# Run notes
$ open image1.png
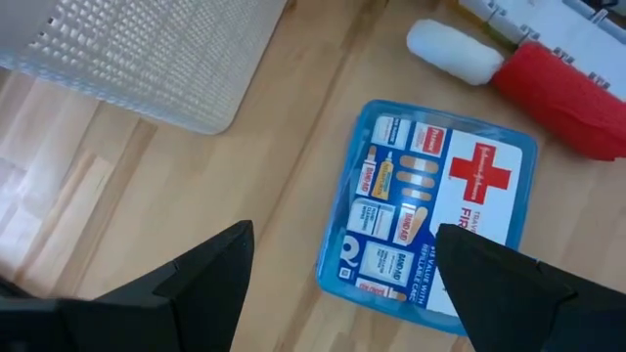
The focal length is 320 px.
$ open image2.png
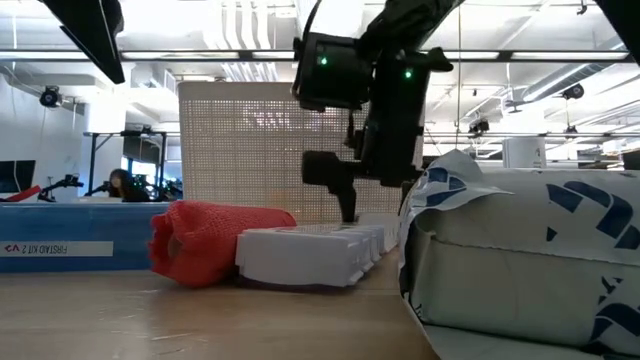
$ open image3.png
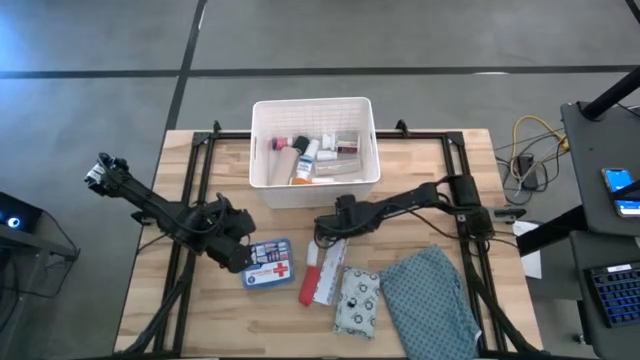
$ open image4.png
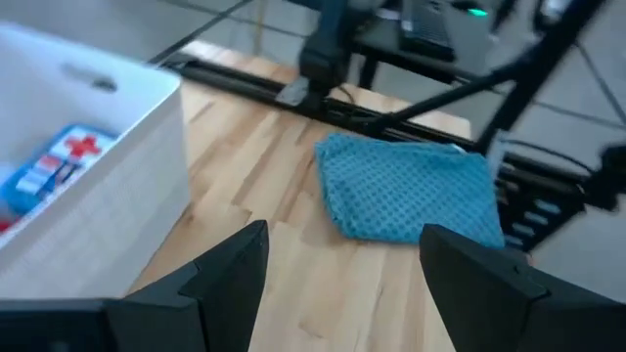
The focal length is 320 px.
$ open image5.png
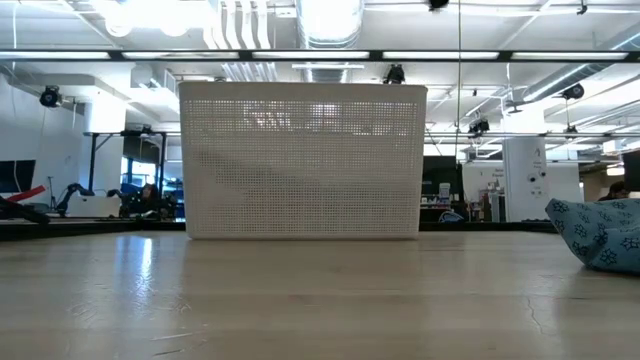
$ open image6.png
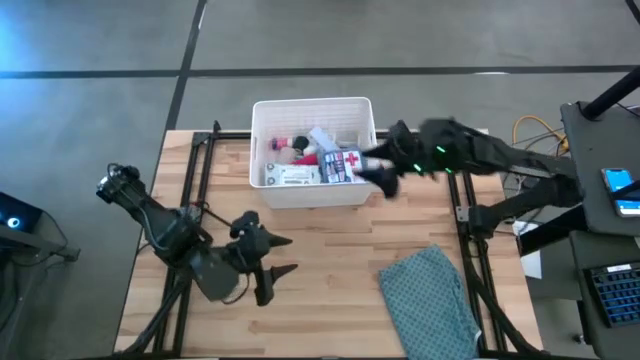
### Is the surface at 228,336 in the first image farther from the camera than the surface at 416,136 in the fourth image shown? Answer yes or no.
no

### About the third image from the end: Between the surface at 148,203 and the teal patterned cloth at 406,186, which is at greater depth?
teal patterned cloth at 406,186

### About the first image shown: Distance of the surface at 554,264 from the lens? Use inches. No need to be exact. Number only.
10

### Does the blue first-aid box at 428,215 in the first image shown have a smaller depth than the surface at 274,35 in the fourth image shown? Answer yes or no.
yes

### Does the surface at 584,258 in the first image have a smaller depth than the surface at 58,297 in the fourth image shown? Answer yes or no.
yes

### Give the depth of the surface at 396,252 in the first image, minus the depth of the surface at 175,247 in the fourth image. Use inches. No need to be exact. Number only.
-9

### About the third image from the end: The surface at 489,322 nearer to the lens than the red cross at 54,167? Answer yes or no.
yes

